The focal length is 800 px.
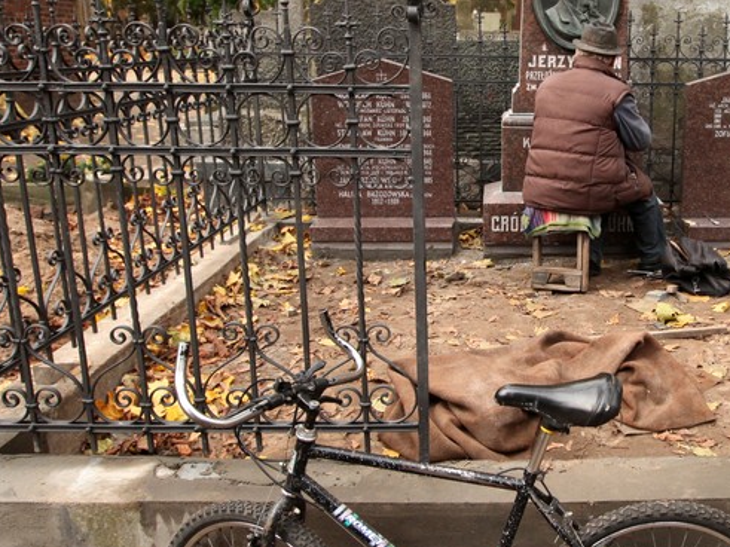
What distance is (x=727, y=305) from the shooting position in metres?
4.91

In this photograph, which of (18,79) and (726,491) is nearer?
(726,491)

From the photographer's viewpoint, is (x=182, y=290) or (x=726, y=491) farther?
(x=182, y=290)

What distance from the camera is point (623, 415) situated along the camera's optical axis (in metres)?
3.56

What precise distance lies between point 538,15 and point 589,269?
2124mm

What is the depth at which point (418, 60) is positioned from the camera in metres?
2.54

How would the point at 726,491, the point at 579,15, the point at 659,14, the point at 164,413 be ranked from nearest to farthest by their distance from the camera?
the point at 726,491 < the point at 164,413 < the point at 579,15 < the point at 659,14

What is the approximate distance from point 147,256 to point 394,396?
279 cm

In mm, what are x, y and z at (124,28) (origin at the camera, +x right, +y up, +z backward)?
(-991, 1063, -3731)

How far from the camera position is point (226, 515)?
2684 mm

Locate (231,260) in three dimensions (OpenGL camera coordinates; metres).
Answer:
(-0.85, 0.11, -5.93)

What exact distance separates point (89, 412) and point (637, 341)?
90.7 inches

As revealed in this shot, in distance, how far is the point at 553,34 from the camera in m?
6.13

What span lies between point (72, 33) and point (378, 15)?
8299mm

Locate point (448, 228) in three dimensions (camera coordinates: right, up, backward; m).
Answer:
(0.69, 0.37, -6.54)

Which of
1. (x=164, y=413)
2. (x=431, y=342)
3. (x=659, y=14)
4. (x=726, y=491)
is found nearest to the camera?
(x=726, y=491)

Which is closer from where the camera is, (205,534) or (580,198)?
(205,534)

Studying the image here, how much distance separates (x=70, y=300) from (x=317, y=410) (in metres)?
1.41

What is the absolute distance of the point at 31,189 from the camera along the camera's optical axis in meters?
8.67

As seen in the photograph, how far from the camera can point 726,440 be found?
3325mm

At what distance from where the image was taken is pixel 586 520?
2630mm

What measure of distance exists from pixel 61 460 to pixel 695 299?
12.2ft

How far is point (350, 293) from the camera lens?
573 cm
